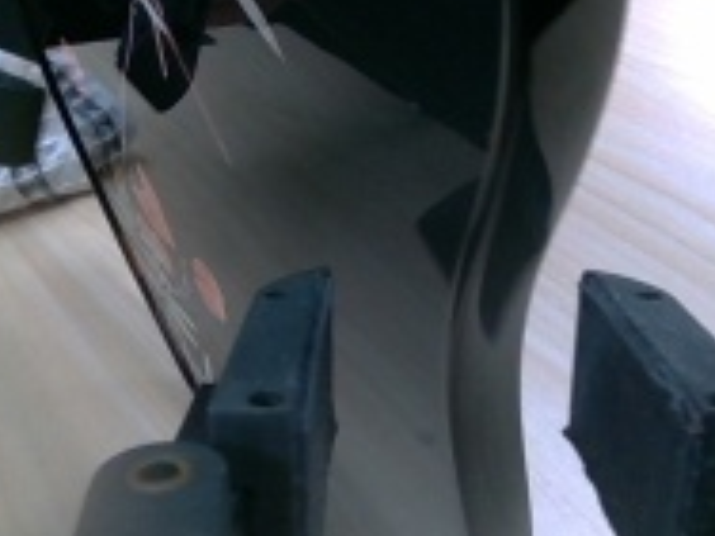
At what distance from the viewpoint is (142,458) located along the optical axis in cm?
7.1

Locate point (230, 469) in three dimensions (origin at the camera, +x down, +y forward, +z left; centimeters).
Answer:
(1.8, 7.2, 1.1)

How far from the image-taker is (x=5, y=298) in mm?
338

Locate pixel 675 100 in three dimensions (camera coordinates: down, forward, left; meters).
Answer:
(-0.065, 0.317, -0.123)

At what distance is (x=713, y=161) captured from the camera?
290 millimetres

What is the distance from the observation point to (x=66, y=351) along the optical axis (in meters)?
0.31

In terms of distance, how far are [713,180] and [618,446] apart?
0.22m

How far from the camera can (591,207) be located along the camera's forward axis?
0.949 feet

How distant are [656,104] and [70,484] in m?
0.25

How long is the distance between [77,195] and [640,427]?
33.4 cm

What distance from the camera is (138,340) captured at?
0.30 meters

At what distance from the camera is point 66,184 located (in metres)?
0.37

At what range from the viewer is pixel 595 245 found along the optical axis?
0.28 m

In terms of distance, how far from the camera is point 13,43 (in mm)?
250

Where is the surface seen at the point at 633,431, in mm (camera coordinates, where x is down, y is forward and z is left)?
(17, 85, -29)
